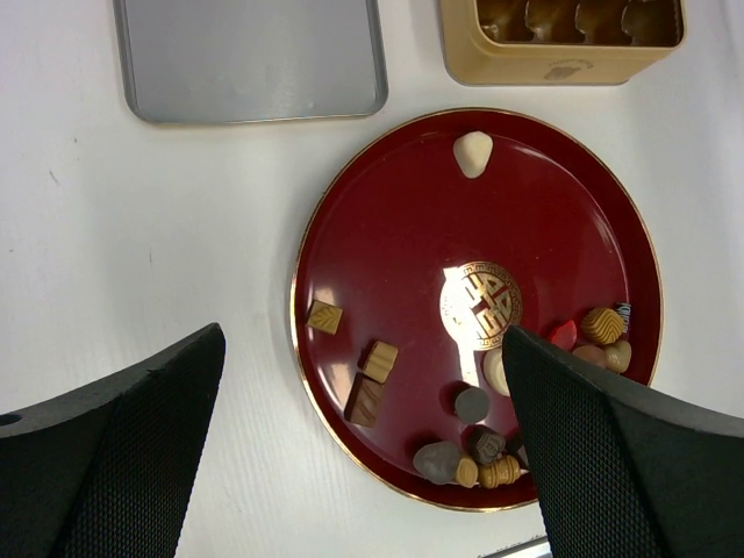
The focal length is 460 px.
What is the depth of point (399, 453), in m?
0.340
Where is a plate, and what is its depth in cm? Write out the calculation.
Pixel: (538, 241)
Edges: (335, 440), (603, 165)
Size in pixels = √((603 - 335)² + (440 - 165)²) = 384 px
Physical size ≈ 29.7 cm
Depth = focal length · physical size / size in pixels = 460 · 29.7 / 384 = 35.6 cm
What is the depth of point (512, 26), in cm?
35.9
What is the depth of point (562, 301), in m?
0.377
